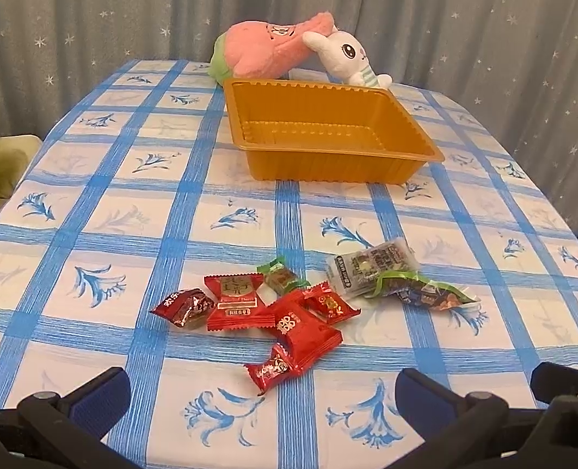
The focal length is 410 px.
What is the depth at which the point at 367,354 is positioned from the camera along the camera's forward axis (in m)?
0.32

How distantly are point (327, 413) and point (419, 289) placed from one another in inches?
5.73

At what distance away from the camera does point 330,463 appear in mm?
245

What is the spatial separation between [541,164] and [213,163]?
1.17 m

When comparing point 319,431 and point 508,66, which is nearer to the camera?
point 319,431

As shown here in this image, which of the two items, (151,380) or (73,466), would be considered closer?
(73,466)

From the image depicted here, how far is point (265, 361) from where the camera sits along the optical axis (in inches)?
11.16

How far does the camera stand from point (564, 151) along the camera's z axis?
1106 mm

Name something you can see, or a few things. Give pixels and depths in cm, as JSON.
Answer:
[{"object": "bench", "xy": [100, 190], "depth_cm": 44.7}]

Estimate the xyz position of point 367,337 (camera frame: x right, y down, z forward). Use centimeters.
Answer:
(6.8, 8.8, 33.7)

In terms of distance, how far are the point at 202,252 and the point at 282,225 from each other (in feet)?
0.32

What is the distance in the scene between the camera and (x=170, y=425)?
250 millimetres

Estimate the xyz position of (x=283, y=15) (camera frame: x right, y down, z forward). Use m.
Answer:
(-0.005, -0.534, 0.884)

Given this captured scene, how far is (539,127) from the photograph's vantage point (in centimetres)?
110.6

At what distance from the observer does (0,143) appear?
0.86m

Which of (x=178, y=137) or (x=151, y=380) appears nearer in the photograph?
(x=151, y=380)

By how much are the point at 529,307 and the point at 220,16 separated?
0.89m

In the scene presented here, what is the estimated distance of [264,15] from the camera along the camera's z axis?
0.93 meters
